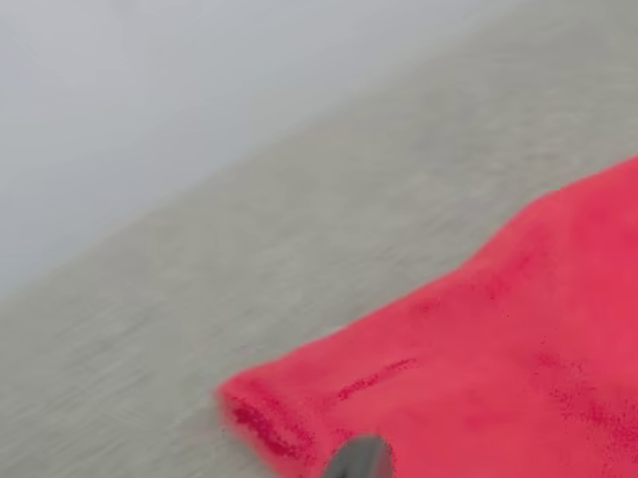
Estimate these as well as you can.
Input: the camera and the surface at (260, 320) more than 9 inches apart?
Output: Yes.
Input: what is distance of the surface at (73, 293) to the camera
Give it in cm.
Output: About 30.9 centimetres from the camera.
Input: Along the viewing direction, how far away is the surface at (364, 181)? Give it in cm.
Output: That's 32.8 centimetres.
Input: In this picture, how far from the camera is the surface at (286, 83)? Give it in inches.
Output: Maybe 17.9 inches.
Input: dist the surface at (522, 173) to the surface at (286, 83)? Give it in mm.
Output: approx 176 millimetres
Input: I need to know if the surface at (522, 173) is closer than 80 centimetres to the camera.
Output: Yes.
